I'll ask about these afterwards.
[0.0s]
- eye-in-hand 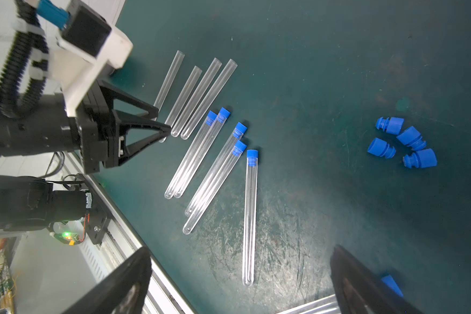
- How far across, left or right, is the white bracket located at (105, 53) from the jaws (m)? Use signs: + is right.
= -0.116
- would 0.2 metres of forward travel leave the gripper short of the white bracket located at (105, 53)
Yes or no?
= no
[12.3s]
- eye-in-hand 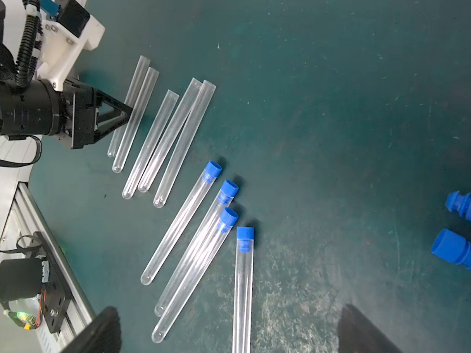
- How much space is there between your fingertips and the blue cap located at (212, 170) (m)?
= 0.182
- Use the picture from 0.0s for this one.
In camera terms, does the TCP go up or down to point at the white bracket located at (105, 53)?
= up
